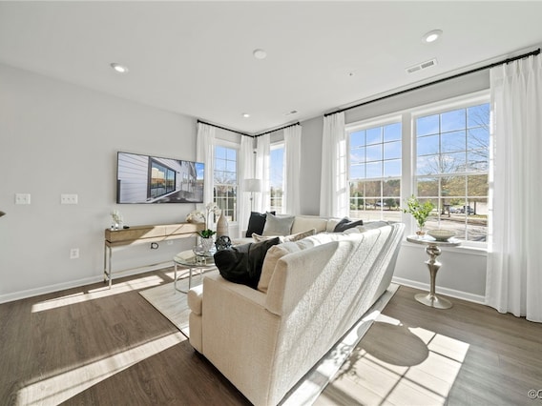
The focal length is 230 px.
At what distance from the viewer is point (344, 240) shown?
5.02ft

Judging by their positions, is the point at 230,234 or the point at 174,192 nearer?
the point at 174,192

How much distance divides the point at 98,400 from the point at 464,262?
3.63 metres

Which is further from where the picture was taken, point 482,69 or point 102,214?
point 102,214

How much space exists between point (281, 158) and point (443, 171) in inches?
119

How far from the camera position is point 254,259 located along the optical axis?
4.77 feet

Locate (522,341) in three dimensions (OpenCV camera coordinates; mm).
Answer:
(2145, 1182, 1824)

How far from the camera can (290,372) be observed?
51.7 inches

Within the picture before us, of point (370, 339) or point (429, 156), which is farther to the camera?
point (429, 156)

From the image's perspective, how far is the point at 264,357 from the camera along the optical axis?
1.20m

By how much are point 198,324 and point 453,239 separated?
2696 millimetres

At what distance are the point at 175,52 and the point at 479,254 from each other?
4.11 m

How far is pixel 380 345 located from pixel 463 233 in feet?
6.49

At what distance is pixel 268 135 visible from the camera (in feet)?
16.6

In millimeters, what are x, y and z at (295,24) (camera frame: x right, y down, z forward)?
(223, -1574, 1997)

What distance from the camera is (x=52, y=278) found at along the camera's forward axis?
3090 mm

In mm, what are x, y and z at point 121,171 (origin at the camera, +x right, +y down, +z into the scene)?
(-2228, -479, 3553)

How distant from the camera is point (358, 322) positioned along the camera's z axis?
218 cm

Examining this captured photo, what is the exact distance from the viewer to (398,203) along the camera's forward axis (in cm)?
327

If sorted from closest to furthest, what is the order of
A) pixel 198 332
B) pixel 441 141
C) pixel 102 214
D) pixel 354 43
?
pixel 198 332
pixel 354 43
pixel 441 141
pixel 102 214

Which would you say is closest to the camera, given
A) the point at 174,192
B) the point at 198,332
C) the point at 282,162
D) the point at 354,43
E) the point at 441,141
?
the point at 198,332

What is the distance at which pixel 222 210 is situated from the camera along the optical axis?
491 centimetres

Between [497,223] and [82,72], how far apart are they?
5.15 meters
